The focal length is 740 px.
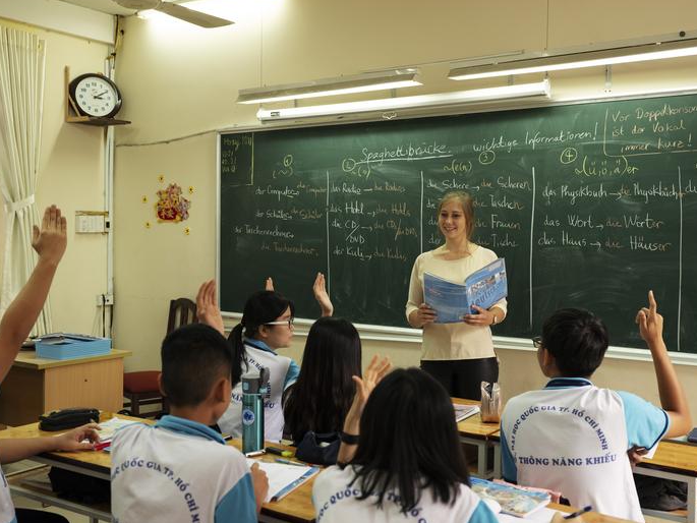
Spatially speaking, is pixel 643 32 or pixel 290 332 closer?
pixel 290 332

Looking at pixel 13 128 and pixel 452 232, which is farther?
pixel 13 128

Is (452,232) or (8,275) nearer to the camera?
(452,232)

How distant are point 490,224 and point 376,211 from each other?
82cm

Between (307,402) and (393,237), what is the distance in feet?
8.08

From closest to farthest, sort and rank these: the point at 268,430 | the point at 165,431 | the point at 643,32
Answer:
the point at 165,431
the point at 268,430
the point at 643,32

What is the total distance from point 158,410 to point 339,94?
2839 mm

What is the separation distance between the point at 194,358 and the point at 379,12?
11.7 ft

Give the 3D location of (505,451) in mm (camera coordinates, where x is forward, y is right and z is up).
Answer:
(2346, 493, -597)

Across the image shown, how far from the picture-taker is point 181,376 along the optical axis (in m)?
1.90

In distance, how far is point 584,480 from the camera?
2168 millimetres

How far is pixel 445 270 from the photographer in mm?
4108

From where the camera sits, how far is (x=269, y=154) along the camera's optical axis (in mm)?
5454

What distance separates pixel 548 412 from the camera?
7.11 feet

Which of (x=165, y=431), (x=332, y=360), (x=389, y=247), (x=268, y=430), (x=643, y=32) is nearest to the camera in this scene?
(x=165, y=431)

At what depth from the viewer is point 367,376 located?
1.98m

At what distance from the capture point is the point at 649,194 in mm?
3957

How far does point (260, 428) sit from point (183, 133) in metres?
3.85

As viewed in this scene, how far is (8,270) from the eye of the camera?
5542mm

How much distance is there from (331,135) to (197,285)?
169cm

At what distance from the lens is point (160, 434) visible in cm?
182

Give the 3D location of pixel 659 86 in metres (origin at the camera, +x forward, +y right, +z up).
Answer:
(3.92, 1.65, 0.93)

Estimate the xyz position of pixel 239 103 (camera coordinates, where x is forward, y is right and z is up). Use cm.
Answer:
(546, -80, 117)
